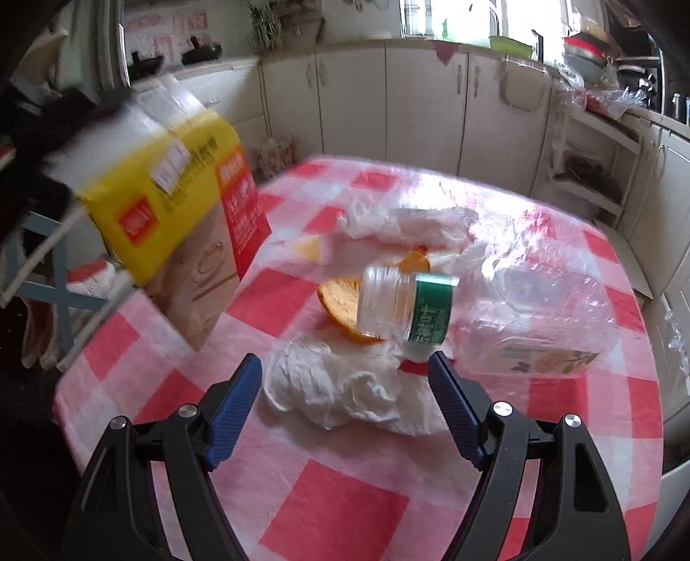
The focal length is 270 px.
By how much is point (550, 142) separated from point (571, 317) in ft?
3.72

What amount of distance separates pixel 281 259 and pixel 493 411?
20.2 cm

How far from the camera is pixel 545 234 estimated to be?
244mm

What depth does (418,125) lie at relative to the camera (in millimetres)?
1029

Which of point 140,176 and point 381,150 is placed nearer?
point 140,176

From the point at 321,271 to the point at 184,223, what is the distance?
0.419ft

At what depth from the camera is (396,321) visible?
134mm

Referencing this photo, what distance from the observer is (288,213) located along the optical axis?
0.940 feet

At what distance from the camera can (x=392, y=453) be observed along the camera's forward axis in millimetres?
115

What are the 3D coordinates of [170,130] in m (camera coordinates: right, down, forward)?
(-0.075, -0.068, 0.081)

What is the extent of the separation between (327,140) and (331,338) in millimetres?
1409

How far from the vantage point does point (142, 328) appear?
0.17 m

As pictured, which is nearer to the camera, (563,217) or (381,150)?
(563,217)

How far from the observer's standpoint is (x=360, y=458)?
0.12 metres

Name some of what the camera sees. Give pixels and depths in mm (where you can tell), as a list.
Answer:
- crushed clear plastic package [538,311]
- green label [433,309]: 127 mm
- blue-framed rack [47,276]
- crumpled white tissue [337,383]: 146 mm
- table [345,508]: 95 mm

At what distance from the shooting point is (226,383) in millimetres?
88

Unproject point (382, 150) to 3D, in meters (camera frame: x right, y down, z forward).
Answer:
(0.192, -0.701, 1.207)

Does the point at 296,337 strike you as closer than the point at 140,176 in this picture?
No
